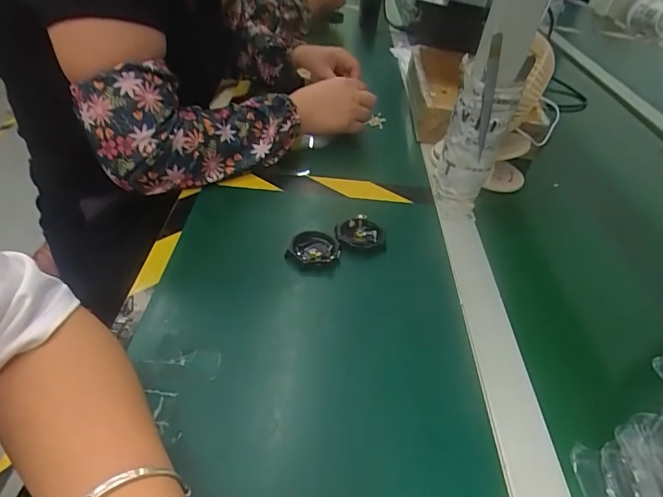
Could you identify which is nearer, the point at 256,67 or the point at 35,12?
the point at 35,12

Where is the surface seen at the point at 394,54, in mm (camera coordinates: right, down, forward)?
(134, -416, 958)

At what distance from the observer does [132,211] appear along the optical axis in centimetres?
58.8

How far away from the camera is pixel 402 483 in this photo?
1.766 feet

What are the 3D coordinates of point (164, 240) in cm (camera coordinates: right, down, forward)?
(-16.9, -0.8, 44.5)

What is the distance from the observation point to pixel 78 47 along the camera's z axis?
429 mm

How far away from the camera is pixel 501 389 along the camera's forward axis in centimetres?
54.5

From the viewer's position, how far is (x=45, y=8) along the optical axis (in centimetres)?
42.4

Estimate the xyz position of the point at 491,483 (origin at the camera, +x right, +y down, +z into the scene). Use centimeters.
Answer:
(18.1, 26.5, 51.2)

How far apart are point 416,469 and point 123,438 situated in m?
0.406

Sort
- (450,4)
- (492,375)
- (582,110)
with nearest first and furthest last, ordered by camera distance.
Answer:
(492,375)
(582,110)
(450,4)

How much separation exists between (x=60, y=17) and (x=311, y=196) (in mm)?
310

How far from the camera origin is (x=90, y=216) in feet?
2.078

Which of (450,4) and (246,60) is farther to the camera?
(450,4)

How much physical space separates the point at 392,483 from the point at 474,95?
449 millimetres

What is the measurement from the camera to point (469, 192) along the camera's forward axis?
516mm

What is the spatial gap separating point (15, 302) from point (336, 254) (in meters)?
0.270

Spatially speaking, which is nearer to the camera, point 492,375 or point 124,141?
point 124,141

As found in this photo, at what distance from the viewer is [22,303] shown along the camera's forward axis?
260mm

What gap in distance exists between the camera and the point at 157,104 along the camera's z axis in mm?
463

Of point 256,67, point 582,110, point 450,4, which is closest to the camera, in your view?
point 256,67

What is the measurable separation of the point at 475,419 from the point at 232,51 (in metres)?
0.700

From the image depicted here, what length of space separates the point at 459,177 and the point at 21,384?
43.4 cm
